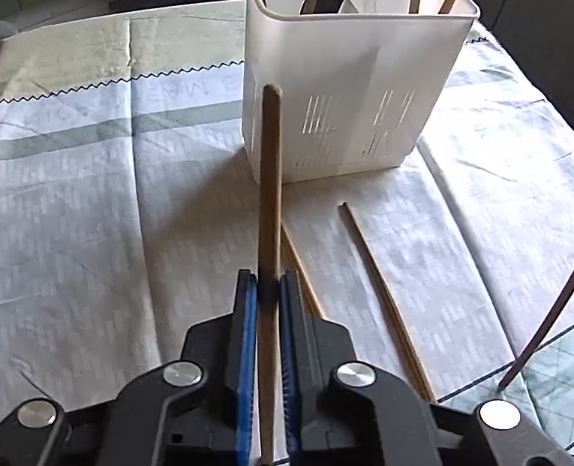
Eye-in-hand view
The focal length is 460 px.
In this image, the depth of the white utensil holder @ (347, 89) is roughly 11 in.
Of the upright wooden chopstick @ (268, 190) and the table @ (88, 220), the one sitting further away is the table.
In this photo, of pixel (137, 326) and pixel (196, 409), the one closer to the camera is pixel (196, 409).
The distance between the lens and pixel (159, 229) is 13 in.
